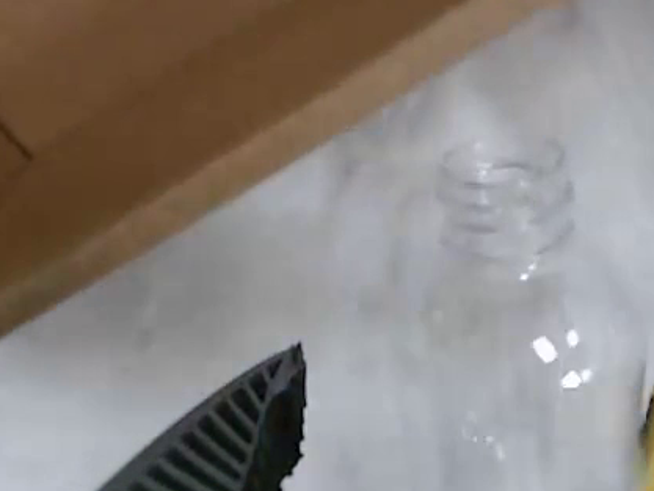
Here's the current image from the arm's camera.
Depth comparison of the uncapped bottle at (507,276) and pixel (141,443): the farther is pixel (141,443).
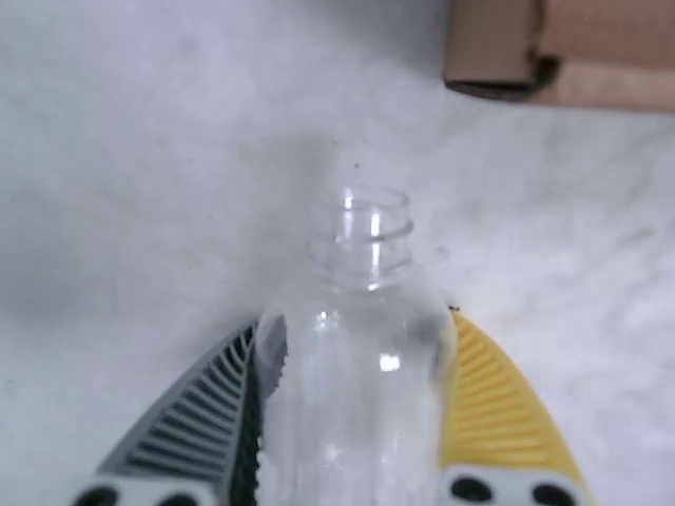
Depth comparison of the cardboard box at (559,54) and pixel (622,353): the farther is pixel (622,353).
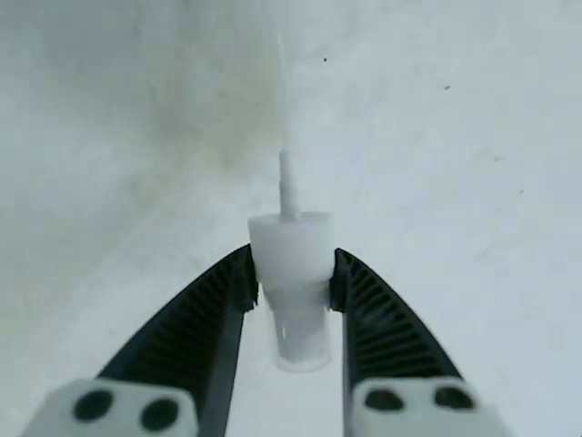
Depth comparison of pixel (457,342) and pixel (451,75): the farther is pixel (457,342).
